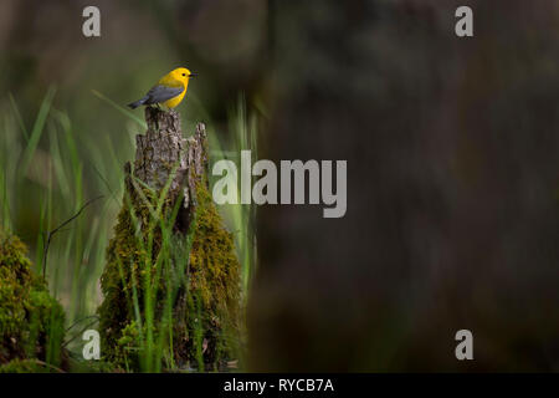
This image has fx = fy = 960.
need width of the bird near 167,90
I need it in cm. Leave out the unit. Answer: 5.8
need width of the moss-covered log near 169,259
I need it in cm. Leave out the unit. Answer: 23.5
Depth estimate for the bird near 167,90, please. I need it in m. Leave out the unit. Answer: 1.816
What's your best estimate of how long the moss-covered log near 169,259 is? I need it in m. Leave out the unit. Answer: 0.464
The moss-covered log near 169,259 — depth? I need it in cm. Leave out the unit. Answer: 167.9
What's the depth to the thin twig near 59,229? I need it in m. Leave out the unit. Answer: 1.777
